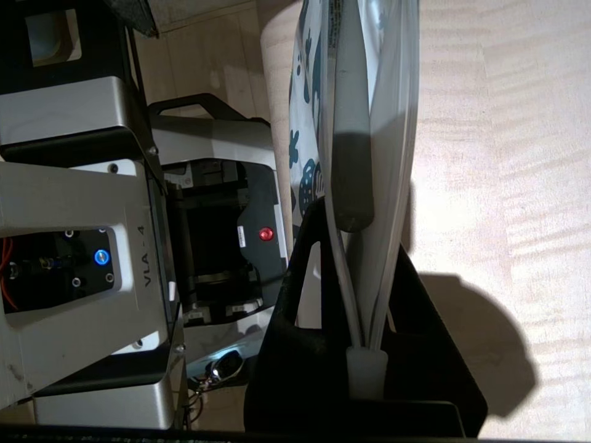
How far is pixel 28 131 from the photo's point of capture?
1.337 feet

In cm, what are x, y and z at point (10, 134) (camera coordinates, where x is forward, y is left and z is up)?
(40.9, 28.5, 8.8)

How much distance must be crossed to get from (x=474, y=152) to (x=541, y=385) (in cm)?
13.5

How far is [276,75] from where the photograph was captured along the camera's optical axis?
0.247 metres

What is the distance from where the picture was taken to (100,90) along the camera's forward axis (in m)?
0.400

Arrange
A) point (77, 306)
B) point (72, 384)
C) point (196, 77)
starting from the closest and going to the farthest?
point (77, 306) < point (72, 384) < point (196, 77)

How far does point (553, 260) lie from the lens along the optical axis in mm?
212

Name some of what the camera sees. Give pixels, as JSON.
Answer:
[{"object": "toothbrush", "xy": [348, 123]}, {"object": "bag", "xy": [391, 123]}]

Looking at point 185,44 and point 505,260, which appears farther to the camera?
point 185,44

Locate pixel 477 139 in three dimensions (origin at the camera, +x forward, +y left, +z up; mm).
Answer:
(218, -103, 46)

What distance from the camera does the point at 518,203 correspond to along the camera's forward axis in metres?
0.214

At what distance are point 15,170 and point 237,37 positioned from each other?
884 mm

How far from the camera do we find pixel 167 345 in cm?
42.0

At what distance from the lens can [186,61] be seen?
105.0 cm

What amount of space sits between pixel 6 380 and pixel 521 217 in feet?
0.979

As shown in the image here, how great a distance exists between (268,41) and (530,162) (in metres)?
0.170

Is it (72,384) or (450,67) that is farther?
(72,384)

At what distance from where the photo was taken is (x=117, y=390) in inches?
15.75
